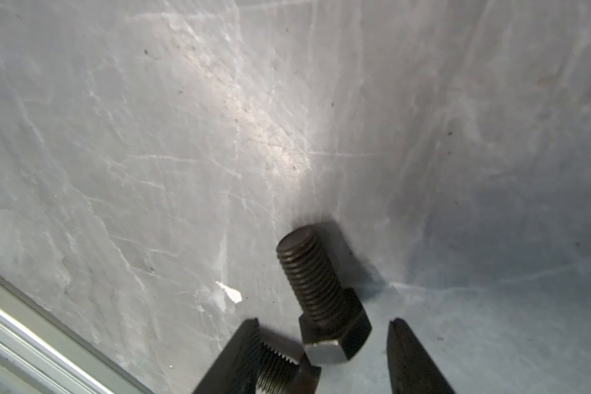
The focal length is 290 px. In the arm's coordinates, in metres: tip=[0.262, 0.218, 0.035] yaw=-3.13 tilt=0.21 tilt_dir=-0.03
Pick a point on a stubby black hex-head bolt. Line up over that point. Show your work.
Stubby black hex-head bolt: pixel (334, 321)
Going straight down, the gripper lands at: (321, 327)
Offset right in the picture ≈ 0.004 m
Offset up in the picture ≈ 0.001 m
Picture right, in the arm's axes = (cos(yaw), sin(yaw)) = (cos(-3.13), sin(-3.13)) = (-1.000, -0.012)
Picture up, in the arm's axes = (-sin(yaw), cos(yaw)) = (0.012, -1.000)
Move = offset right × picture right + offset up × picture up = 0.004 × (-1.000, -0.012) + 0.001 × (0.012, -1.000) = (-0.004, -0.001) m
New position = tip + move = (0.262, 0.218) + (-0.004, -0.001) = (0.258, 0.217) m
Distance to move = √((-0.004)² + (-0.001)²) = 0.004 m
Already lined up (within 0.02 m)? 0.004 < 0.02, so yes
